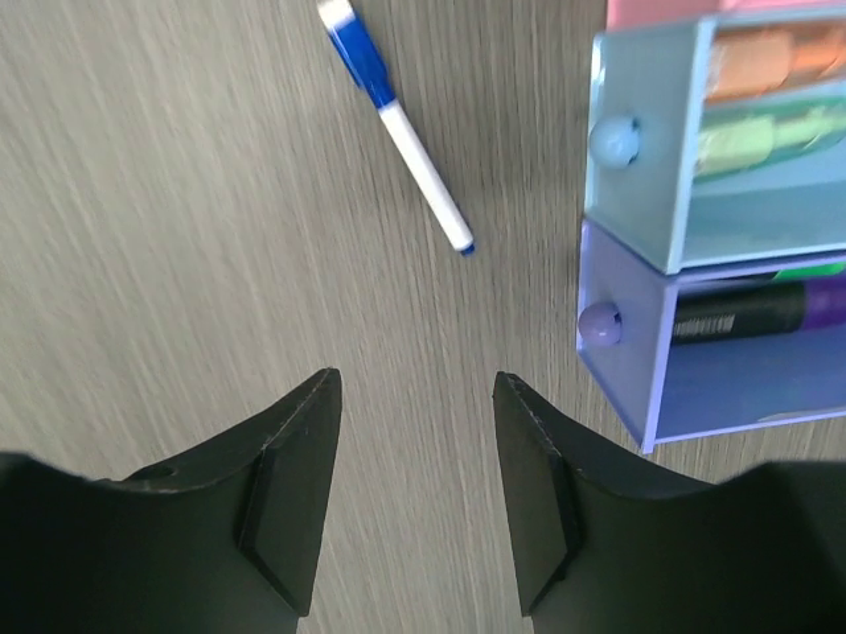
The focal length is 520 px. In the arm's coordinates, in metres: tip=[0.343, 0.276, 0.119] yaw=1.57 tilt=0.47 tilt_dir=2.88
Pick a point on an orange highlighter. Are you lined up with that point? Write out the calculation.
Orange highlighter: at (756, 62)
Spot straight below the gripper: (391, 268)
Error right in the image ~ 0.141 m
Error up in the image ~ 0.087 m
Image right, in the arm's axes = (cos(yaw), sin(yaw)) = (cos(1.57), sin(1.57)) = (0.001, 1.000)
Image up, in the arm's axes = (-sin(yaw), cos(yaw)) = (-1.000, 0.001)
Move = error right * image right + error up * image up = 0.141 * (0.001, 1.000) + 0.087 * (-1.000, 0.001) = (-0.087, 0.141) m
Goal = tip + move = (0.343, 0.276) + (-0.087, 0.141) = (0.256, 0.417) m
Length of the move = sqrt((-0.087)**2 + 0.141**2) = 0.166 m
Lined up (within 0.02 m)? 0.166 >= 0.02, so no
